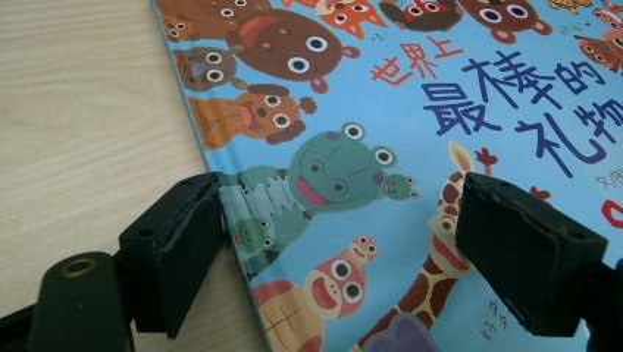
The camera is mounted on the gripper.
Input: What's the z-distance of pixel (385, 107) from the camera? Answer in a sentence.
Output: Pixel (385, 107) appears at a camera distance of 13.3 cm.
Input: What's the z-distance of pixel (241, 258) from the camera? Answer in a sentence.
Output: Pixel (241, 258) appears at a camera distance of 8.8 cm.
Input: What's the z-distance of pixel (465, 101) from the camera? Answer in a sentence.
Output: Pixel (465, 101) appears at a camera distance of 14.4 cm.
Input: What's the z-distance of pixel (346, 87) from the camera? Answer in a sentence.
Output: Pixel (346, 87) appears at a camera distance of 13.7 cm.
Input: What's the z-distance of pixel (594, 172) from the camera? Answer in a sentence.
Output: Pixel (594, 172) appears at a camera distance of 12.9 cm.
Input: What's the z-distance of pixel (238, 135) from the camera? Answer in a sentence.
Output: Pixel (238, 135) appears at a camera distance of 11.0 cm.
